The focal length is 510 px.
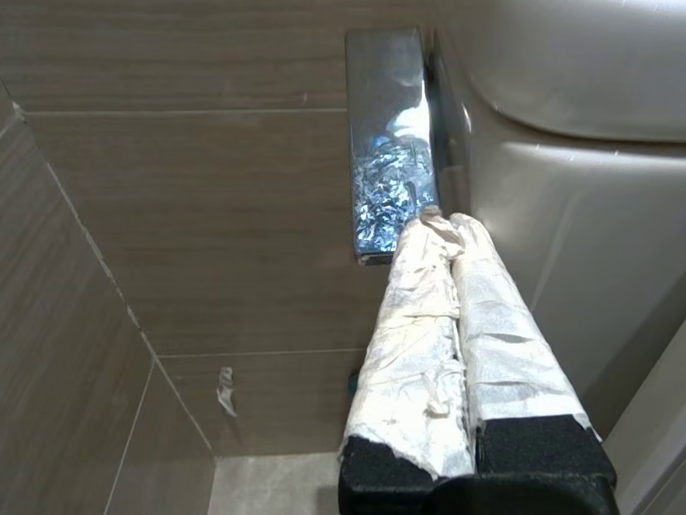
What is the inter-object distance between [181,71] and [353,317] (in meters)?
0.314

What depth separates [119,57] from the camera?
0.369m

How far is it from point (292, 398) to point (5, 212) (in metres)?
0.432

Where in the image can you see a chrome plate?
[389,147]

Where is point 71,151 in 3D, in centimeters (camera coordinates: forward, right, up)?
(42.2, -21.3, 8.4)

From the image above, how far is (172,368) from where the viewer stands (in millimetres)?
643

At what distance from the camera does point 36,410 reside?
413 mm

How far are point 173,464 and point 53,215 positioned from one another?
0.384m

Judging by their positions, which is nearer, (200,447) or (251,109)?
(251,109)

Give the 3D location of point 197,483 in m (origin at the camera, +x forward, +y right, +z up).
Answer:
(0.757, -0.209, -0.330)

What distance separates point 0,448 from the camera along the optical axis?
37.4 centimetres

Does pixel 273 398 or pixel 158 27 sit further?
pixel 273 398

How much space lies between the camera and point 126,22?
35.2 centimetres

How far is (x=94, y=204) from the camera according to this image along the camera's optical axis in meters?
0.460

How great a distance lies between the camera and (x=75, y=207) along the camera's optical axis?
0.460m

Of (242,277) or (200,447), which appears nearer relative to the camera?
(242,277)

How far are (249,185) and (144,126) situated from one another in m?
0.092

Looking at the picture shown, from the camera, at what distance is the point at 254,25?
35.2 centimetres
